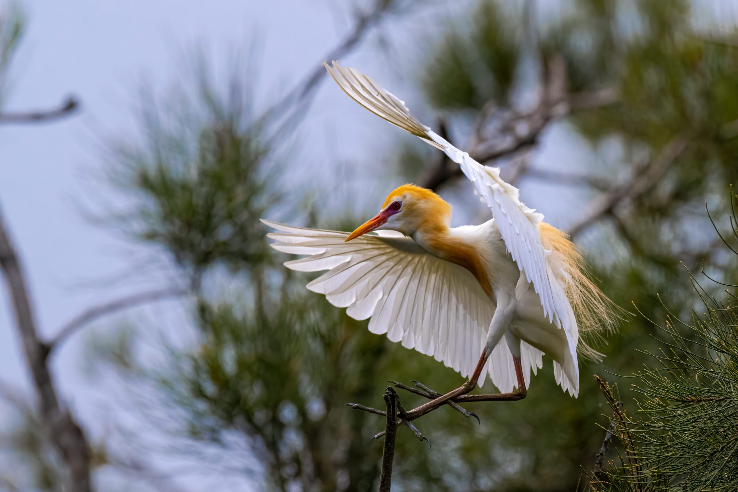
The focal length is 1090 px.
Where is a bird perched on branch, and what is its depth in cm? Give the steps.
Location: (458, 271)
Opposite edges: (263, 221), (597, 357)
Span in pixels = √((597 − 263)² + (357 − 221)²) = 361 px
Actual span ≈ 44.0 cm
Depth = focal length × actual span / span in pixels = 1090 × 44.0 / 361 = 132.9 cm
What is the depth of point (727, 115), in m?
2.075
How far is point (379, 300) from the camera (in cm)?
141.7
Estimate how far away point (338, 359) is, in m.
1.989
